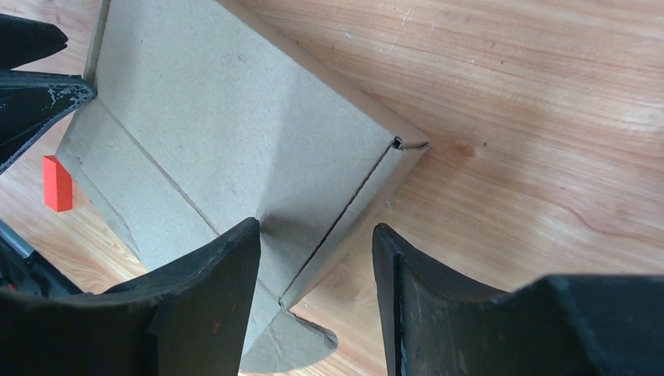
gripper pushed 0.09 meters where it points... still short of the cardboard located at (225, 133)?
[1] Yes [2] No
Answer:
2
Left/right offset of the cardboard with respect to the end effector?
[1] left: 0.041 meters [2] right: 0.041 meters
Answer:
1
